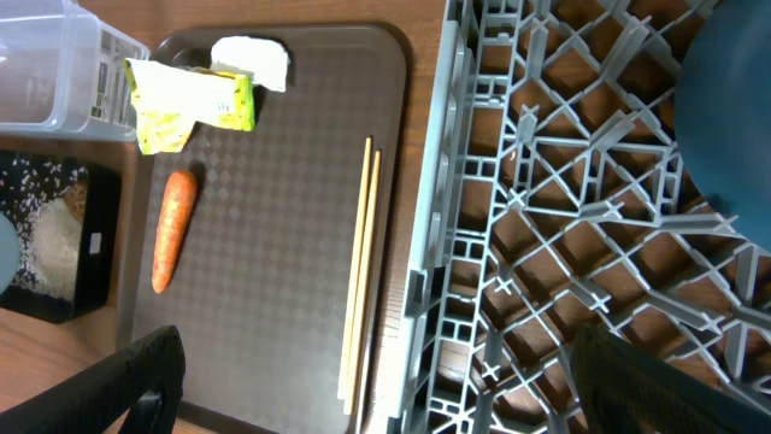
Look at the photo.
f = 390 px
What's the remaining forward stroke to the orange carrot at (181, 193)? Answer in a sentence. The gripper's remaining advance to be level with the orange carrot at (181, 193) is 11.6 in.
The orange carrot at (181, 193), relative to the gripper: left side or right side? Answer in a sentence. In the photo, the orange carrot at (181, 193) is found to the left of the gripper.
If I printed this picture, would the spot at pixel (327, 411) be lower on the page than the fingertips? Yes.
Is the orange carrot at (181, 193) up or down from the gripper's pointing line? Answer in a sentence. In gripper coordinates, the vertical direction toward the orange carrot at (181, 193) is down.
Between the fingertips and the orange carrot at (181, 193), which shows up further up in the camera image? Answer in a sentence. In the camera image, the orange carrot at (181, 193) appears further up.
